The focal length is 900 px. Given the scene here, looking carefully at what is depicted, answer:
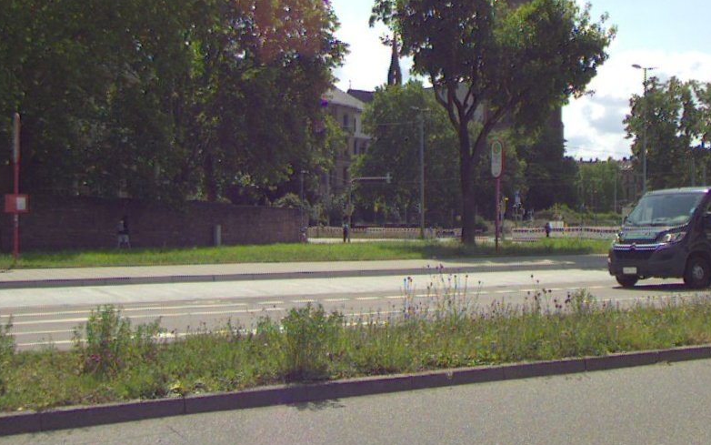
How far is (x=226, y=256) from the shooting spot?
78.4ft

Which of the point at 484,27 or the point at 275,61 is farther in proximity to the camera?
the point at 275,61

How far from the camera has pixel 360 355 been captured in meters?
7.69

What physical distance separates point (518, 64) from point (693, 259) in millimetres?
14646

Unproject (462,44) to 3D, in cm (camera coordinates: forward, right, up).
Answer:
(3368, 398, 642)

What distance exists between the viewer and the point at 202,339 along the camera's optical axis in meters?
8.13

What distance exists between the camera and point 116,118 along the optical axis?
46.5 m

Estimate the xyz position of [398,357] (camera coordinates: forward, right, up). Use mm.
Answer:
(7735, 358, -1108)

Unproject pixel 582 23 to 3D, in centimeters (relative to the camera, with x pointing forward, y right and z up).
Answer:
(3371, 844, 714)

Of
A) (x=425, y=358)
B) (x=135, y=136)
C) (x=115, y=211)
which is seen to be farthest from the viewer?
(x=115, y=211)

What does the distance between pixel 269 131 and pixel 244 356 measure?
118 ft

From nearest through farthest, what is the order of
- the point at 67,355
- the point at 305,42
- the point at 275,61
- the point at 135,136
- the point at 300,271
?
the point at 67,355, the point at 300,271, the point at 135,136, the point at 305,42, the point at 275,61

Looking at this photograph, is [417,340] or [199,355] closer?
[199,355]

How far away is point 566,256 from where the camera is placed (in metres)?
26.8

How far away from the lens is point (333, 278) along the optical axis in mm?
20469

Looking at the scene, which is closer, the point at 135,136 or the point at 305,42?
the point at 135,136

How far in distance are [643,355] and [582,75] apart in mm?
25959

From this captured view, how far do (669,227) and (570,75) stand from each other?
567 inches

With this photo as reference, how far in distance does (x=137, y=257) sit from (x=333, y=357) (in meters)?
16.1

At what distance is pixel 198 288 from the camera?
17.5 meters

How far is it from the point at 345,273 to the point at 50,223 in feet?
67.2

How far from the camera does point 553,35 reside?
3348 centimetres

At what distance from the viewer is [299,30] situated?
1898 inches
